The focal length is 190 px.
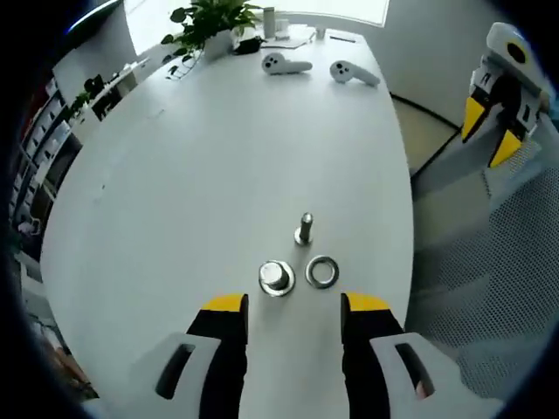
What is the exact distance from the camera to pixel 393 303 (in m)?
0.172

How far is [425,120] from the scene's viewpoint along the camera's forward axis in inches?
59.24

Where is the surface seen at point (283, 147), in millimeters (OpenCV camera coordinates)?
(-12, -99, 268)

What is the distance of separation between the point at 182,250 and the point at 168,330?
109 millimetres

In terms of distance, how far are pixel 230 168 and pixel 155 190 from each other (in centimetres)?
13.7

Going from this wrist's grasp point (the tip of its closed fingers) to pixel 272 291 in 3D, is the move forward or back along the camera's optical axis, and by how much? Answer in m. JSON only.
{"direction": "forward", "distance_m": 0.058}

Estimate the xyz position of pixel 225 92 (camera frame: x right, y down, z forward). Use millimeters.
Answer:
(-158, -289, 359)

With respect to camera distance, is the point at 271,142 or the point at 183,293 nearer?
the point at 183,293

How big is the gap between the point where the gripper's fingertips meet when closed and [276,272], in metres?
0.011

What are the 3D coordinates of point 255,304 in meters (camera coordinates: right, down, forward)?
(-0.038, 0.098, 0.177)

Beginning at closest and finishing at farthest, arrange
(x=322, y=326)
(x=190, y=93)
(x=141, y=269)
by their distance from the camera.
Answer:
1. (x=322, y=326)
2. (x=141, y=269)
3. (x=190, y=93)

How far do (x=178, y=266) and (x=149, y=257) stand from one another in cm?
5.6

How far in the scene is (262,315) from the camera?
0.172 metres

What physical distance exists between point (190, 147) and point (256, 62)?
0.432 meters

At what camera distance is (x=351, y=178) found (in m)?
0.243

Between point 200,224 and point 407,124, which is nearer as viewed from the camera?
point 200,224

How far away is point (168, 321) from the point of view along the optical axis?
160 mm

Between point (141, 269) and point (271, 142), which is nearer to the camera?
point (141, 269)

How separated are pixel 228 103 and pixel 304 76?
21.7cm

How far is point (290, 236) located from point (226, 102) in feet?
1.075

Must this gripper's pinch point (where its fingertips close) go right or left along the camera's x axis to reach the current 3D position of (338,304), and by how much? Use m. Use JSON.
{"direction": "right", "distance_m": 0.053}

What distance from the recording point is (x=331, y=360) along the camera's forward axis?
0.485ft

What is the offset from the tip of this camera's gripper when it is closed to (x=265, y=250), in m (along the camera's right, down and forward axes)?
(-0.026, -0.007, 0.078)

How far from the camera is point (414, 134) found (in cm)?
137.4

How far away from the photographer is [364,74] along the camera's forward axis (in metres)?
0.346

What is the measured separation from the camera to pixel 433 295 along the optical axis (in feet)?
0.546

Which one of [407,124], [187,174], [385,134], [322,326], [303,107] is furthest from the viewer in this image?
[407,124]
